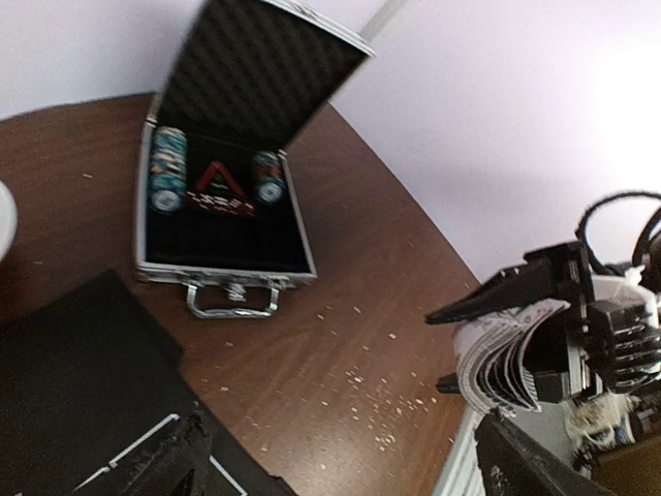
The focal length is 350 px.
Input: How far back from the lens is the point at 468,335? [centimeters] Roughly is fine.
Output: Roughly 15 cm from the viewpoint.
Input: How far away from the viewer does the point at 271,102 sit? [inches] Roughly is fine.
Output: Maybe 16 in.
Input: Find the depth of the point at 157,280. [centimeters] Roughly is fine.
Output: I'd say 31 cm.
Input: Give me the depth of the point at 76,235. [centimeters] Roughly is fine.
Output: Estimated at 27 cm.
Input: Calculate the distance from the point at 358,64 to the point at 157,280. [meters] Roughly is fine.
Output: Best guess: 0.34 m.
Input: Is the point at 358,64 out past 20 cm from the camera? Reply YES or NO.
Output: YES
